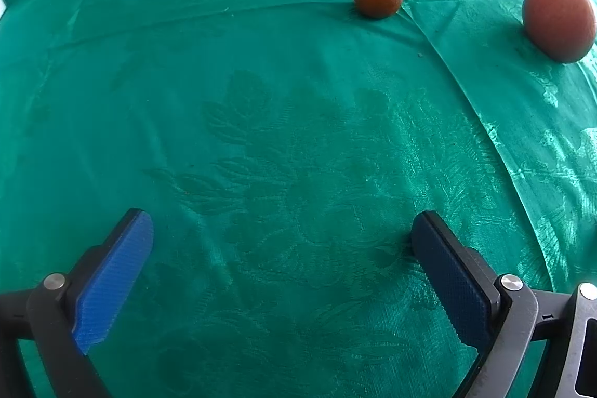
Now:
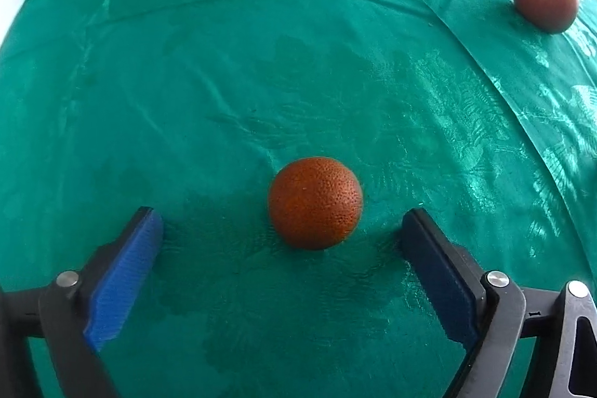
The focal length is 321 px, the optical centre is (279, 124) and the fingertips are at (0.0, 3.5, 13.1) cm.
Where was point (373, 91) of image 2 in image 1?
[334, 146]
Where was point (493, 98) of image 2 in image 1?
[486, 153]
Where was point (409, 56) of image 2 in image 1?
[387, 98]
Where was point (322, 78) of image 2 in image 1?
[276, 127]
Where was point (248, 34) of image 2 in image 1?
[202, 66]
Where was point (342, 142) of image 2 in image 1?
[285, 212]
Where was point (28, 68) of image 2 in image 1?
out of view
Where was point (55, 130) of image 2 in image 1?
[7, 167]
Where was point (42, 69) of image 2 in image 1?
[5, 95]
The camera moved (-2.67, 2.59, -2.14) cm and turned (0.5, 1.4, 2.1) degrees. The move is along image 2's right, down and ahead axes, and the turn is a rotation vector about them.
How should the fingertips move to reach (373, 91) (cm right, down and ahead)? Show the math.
Match in image 1: (334, 146)
Lens distortion: small
With the camera's turn undone = (334, 146) rotated by (-0.5, -1.4, -2.1) degrees = (327, 147)
Disparity in y = 147 - 91 = 56 px
Pixels from centre = 147 - 124 = 23 px
Depth = (focal length * move down - pixels from centre * move ahead) / disparity = (321 * 2.59 - 23 * (-2.14)) / 56 = (831.39 - (-49.22)) / 56 = 880.61 / 56 = 15.7 cm
Right of the camera ~ 4.8 cm
Down from the camera ~ -1.7 cm
From the fingertips = (right, down, depth) - fingertips = (4.8, -1.7, 15.7) - (0.0, 3.5, 13.1) = (4.8, -5.2, 2.6) cm
Would closing now pinch that exact spot? no
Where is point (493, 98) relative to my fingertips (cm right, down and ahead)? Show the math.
Match in image 1: (486, 153)
Lens distortion: too large to triangulate
Estimated depth ~ 15.1 cm
Right of the camera ~ 12.0 cm
Down from the camera ~ -1.4 cm
From the fingertips = (right, down, depth) - fingertips = (12.0, -1.4, 15.1) - (0.0, 3.5, 13.1) = (12.0, -4.9, 2.0) cm
Would closing now pinch that exact spot? no
